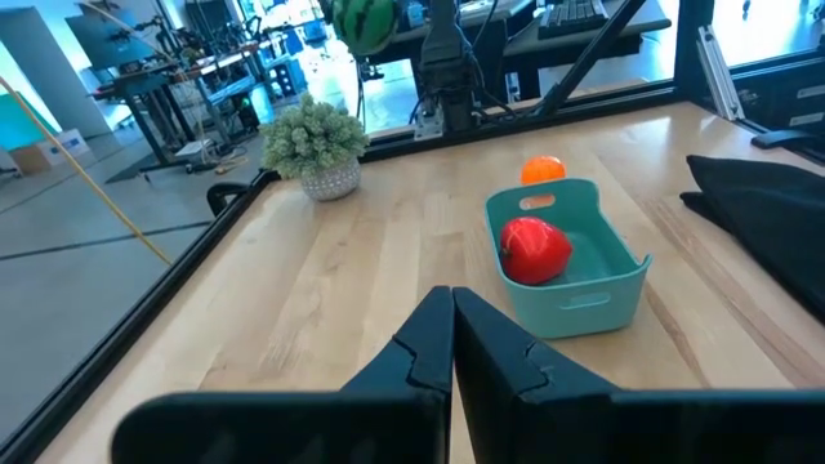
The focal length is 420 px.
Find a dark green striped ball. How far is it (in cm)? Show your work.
Location: (362, 32)
Opposite edges: (334, 27), (396, 27)
Span in the image = 396 - 334 = 62 px
Actual span ≈ 5.2 cm
Depth = focal length × actual span / span in the image = 420 × 5.2 / 62 = 35.2 cm
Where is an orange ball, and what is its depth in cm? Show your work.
Location: (543, 169)
Opposite edges: (522, 172), (564, 165)
Span in the image = √((564 - 522)² + (172 - 165)²) = 43 px
Actual span ≈ 4.8 cm
Depth = focal length × actual span / span in the image = 420 × 4.8 / 43 = 46.9 cm
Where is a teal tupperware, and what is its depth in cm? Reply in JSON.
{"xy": [585, 303], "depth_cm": 28.5}
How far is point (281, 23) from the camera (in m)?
4.278
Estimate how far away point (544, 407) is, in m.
0.050
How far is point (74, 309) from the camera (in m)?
2.186
